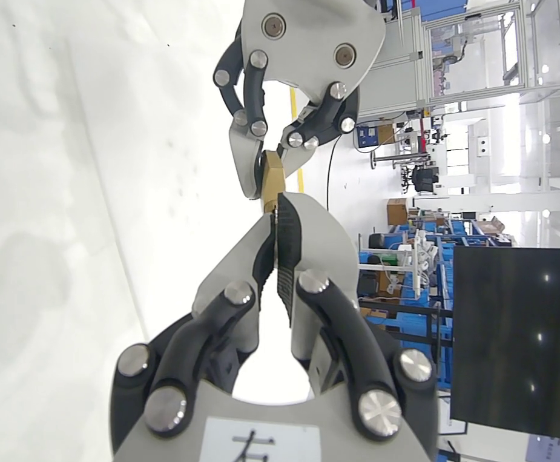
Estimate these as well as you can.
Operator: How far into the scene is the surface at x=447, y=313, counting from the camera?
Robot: Measured from the camera, the surface at x=447, y=313 is 2.30 m away.
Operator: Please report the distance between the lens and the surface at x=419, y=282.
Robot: By my estimate, the surface at x=419, y=282 is 2.99 m from the camera.
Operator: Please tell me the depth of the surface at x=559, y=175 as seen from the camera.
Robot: The estimated depth of the surface at x=559, y=175 from the camera is 5.39 m.
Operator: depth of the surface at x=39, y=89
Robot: The surface at x=39, y=89 lies at roughly 0.18 m from the camera.
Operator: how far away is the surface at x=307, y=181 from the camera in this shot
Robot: The image puts the surface at x=307, y=181 at a depth of 2.50 m.
